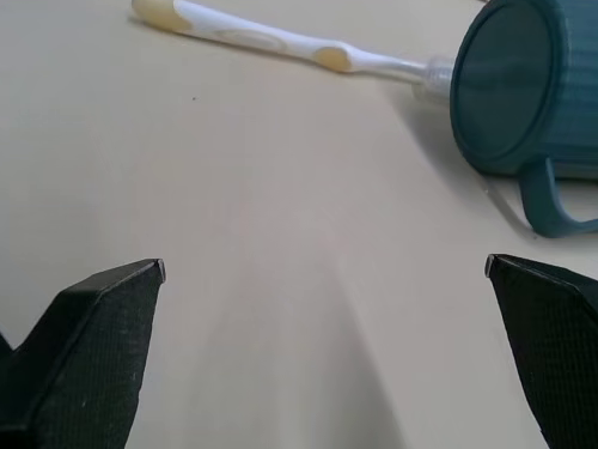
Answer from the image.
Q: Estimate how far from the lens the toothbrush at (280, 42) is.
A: 24.6 cm
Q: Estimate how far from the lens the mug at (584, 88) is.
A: 17.0 cm
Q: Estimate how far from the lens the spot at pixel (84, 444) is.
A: 6.4 cm
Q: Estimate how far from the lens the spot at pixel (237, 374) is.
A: 13.1 cm
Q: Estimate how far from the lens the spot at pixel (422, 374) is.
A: 14.1 cm
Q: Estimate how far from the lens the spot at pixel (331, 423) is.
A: 12.6 cm
